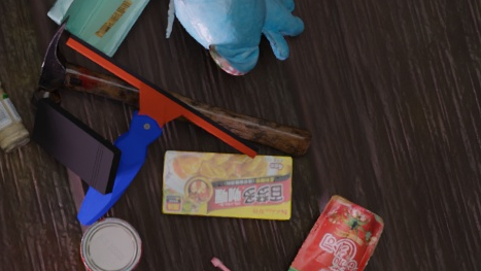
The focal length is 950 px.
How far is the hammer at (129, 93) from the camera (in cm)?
110.7
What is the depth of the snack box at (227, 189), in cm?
112.1
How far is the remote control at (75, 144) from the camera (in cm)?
107.1
